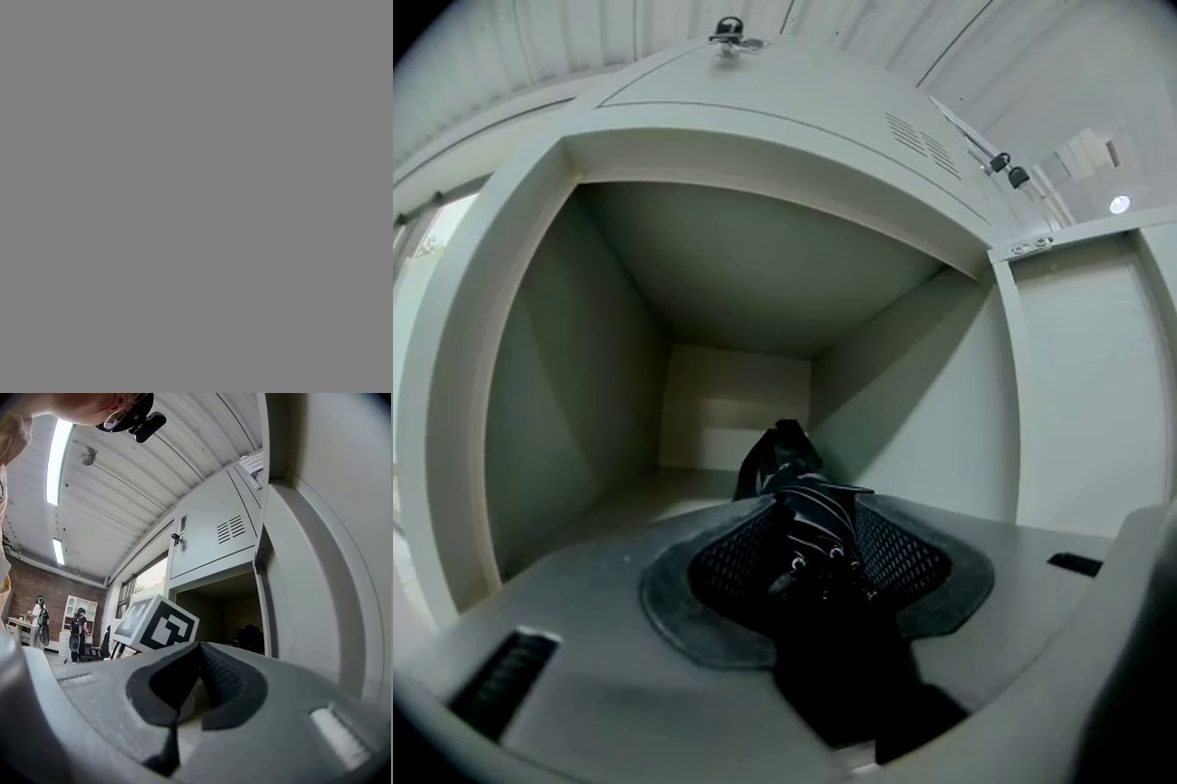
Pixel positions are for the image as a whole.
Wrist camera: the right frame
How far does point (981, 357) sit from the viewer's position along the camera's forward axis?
0.123 meters

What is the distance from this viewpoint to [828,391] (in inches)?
14.71

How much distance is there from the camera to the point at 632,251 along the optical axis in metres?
0.172

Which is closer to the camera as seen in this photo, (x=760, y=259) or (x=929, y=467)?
(x=929, y=467)

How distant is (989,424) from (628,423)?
36.5cm

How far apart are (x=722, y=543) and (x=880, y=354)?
235 mm

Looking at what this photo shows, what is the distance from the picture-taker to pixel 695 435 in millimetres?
422

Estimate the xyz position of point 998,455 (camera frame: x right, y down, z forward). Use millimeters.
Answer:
(130, 40, 105)

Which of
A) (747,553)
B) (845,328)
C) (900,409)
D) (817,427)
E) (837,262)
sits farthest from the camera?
(817,427)

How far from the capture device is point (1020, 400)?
8.3cm

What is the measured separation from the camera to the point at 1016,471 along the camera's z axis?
9.1cm

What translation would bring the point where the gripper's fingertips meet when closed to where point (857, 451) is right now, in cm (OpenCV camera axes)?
(6.8, 2.2, 16.3)

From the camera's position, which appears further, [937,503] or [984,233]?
[937,503]

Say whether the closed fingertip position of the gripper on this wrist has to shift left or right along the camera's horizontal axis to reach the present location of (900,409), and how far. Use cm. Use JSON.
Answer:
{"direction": "right", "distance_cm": 9.0}

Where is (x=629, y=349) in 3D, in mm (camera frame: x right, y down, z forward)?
(-183, -48, 247)

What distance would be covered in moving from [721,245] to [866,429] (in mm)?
239

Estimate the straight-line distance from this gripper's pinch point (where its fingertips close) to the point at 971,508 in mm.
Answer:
107

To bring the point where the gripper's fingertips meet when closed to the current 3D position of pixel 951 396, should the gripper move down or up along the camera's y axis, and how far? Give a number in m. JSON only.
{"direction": "up", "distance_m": 0.048}

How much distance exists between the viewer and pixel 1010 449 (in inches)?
3.83

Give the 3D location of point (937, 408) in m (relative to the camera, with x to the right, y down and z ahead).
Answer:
(0.121, 0.013, 0.161)

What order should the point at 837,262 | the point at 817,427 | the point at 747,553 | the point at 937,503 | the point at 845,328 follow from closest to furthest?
the point at 747,553
the point at 937,503
the point at 837,262
the point at 845,328
the point at 817,427

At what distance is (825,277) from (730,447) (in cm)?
34.4

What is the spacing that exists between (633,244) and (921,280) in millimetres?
257

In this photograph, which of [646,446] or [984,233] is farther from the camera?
[646,446]

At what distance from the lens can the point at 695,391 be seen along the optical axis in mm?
431

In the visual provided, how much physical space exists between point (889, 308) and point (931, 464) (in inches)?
6.60

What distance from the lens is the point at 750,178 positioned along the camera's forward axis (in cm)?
8.5
